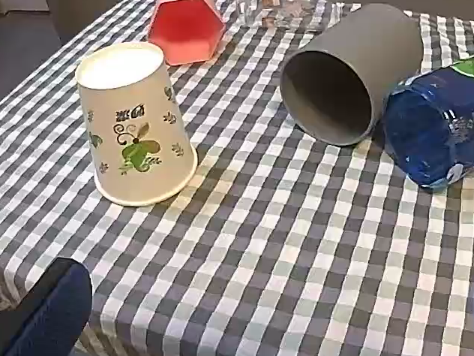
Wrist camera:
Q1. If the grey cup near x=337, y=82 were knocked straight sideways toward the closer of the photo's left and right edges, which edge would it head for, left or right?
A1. Right.

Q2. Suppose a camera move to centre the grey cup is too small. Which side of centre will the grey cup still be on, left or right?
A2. Right.

